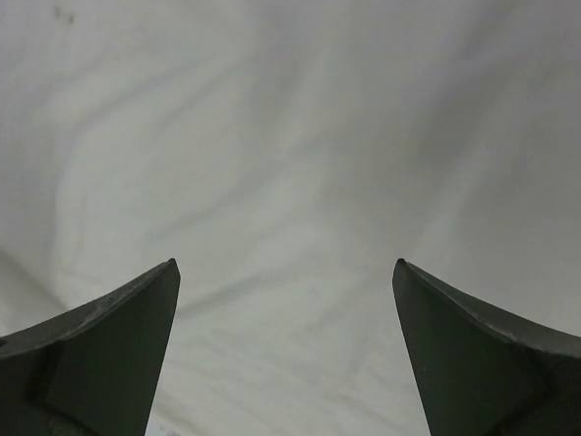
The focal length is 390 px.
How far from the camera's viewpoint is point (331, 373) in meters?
0.252

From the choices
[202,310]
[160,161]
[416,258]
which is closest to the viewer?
[416,258]

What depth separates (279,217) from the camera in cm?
23.0

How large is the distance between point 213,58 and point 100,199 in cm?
14.3

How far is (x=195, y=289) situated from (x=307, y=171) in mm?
126

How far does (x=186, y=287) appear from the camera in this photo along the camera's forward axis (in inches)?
10.99

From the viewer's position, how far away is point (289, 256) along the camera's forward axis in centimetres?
23.6

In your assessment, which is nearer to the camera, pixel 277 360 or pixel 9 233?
pixel 277 360

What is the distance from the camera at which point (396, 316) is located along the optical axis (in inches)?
8.66

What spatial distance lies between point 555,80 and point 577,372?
0.481ft

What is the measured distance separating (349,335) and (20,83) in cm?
29.5

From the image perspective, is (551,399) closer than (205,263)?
Yes

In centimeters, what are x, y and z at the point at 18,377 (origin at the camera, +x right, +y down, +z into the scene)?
(-4.5, 2.6, 6.3)

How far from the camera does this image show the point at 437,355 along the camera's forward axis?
0.350ft

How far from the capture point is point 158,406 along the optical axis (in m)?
0.339

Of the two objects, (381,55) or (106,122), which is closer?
(381,55)

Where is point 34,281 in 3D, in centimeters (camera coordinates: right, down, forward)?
(-23.9, 6.0, 35.5)

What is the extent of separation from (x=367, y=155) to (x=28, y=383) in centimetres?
16.9

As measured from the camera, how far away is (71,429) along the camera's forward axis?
0.255 ft

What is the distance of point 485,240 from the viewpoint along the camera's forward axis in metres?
0.188

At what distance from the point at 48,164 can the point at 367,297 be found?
259 millimetres

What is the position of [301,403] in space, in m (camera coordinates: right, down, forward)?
(0.008, 0.131, 0.271)

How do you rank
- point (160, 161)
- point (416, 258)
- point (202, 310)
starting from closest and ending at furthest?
point (416, 258) < point (160, 161) < point (202, 310)
